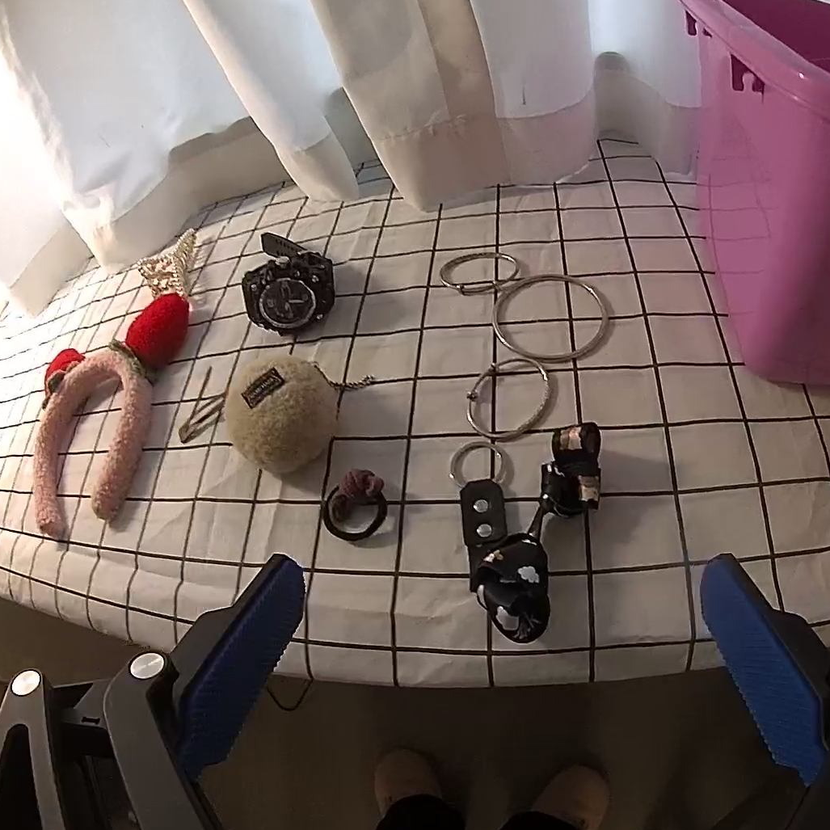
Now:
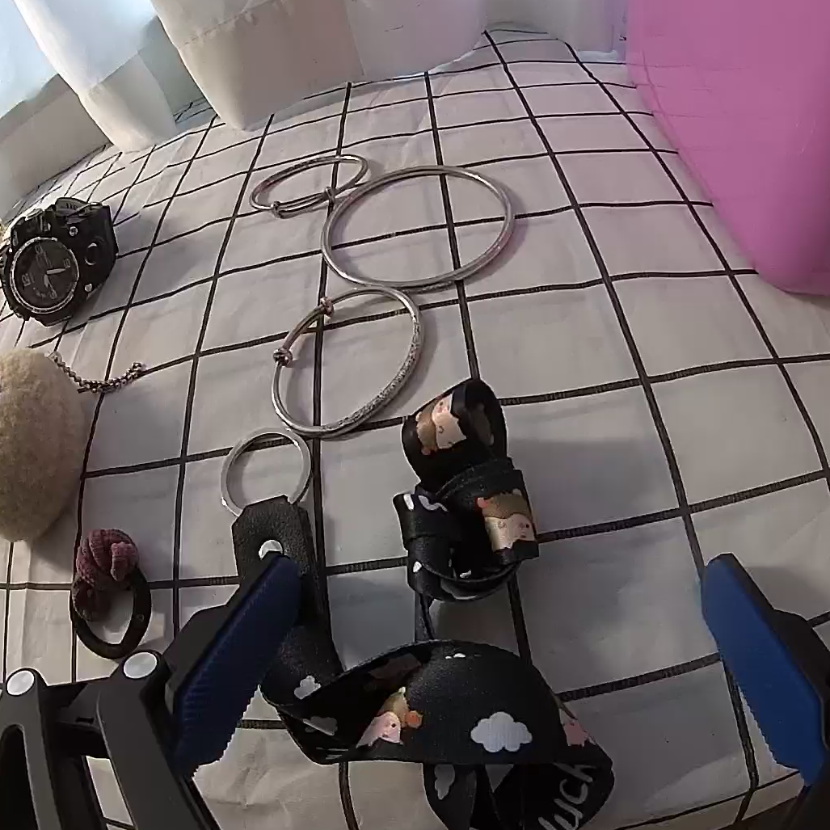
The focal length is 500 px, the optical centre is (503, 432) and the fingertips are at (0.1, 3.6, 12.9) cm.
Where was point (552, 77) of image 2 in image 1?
[643, 198]
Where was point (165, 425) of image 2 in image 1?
[395, 416]
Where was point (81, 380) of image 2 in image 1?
[328, 380]
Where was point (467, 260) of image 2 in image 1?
[579, 346]
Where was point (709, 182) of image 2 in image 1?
[729, 300]
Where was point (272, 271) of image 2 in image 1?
[461, 332]
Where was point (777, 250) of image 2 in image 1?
[754, 354]
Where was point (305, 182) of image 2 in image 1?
[476, 269]
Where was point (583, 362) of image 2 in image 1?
[637, 411]
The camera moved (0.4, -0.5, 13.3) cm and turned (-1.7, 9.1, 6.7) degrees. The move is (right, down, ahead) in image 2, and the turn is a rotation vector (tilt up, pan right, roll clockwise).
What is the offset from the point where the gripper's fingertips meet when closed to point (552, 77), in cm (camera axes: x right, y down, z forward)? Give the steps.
Same point in image 1: (643, 198)
Lens distortion: too large to triangulate
Depth by eye: about 23.0 cm
Right of the camera: about 2.8 cm
Down from the camera: about -20.2 cm
Offset = (right, down, depth) - fingertips = (2.8, -20.2, 23.0) - (0.1, 3.6, 12.9) = (2.7, -23.8, 10.1) cm
Is that point where the fingertips would close? no
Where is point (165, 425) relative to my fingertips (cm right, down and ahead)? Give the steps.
Same point in image 1: (395, 416)
Lens distortion: too large to triangulate
Depth by eye: about 13.6 cm
Right of the camera: about -11.1 cm
Down from the camera: about -0.2 cm
Offset = (right, down, depth) - fingertips = (-11.1, -0.2, 13.6) - (0.1, 3.6, 12.9) = (-11.2, -3.8, 0.7) cm
Is that point where the fingertips would close? no
